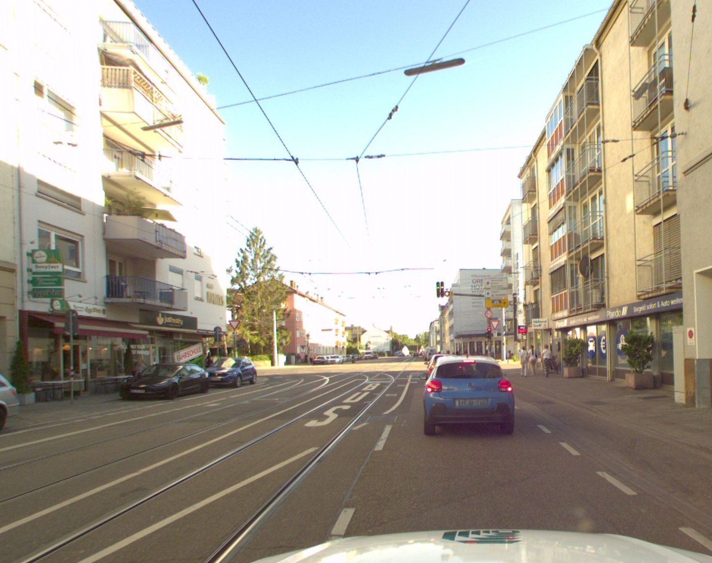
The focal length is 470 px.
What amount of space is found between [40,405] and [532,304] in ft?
78.2

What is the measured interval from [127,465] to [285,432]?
9.62 ft

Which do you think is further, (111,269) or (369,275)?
(111,269)

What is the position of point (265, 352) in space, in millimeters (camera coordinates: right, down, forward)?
(-13980, 11799, 83205)

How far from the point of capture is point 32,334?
2139cm

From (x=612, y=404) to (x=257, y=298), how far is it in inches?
2525

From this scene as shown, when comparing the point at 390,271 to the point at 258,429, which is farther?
the point at 390,271

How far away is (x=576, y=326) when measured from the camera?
70.6 ft

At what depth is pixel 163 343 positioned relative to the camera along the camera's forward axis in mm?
32574

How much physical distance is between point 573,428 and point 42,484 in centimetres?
832

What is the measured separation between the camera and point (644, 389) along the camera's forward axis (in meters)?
13.1

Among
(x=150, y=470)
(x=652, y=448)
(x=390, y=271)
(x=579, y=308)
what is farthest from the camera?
(x=390, y=271)

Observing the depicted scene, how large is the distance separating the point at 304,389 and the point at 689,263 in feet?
55.5

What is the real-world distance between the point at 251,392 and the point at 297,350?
61.6 m

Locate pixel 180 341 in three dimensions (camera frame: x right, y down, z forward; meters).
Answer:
(-9.93, 3.74, 31.33)

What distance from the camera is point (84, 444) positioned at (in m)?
10.1

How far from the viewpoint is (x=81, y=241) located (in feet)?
76.9

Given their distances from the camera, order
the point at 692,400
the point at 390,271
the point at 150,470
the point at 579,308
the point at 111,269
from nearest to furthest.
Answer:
the point at 150,470 → the point at 692,400 → the point at 579,308 → the point at 390,271 → the point at 111,269

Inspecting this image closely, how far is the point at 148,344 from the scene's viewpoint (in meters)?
28.6

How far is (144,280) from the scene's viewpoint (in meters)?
24.6

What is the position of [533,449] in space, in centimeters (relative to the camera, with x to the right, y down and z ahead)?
(274, 256, 670)

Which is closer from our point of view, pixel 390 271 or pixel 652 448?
pixel 652 448

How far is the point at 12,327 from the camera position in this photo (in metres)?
19.4
